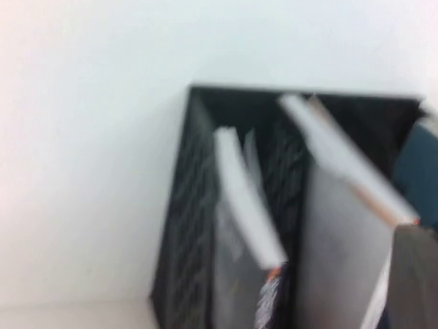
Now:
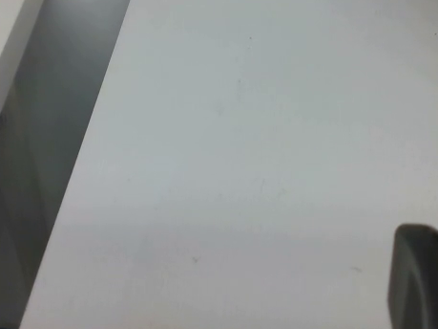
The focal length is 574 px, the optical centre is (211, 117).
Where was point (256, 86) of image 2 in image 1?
out of view
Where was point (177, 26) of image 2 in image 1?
out of view
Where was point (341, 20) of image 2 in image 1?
out of view
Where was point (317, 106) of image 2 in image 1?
out of view
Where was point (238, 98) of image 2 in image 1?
out of view
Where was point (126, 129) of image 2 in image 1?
out of view
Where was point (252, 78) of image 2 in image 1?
out of view
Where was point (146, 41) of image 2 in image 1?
out of view
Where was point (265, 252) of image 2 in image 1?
out of view
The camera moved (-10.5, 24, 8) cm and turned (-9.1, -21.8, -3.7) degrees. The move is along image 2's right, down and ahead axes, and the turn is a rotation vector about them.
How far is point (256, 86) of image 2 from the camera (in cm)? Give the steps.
In image 1: out of view, so can't triangulate
Depth by eye ≈ 41.9 cm
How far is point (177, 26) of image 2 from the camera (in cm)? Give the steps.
In image 1: out of view, so can't triangulate
Depth by eye ≈ 47.8 cm
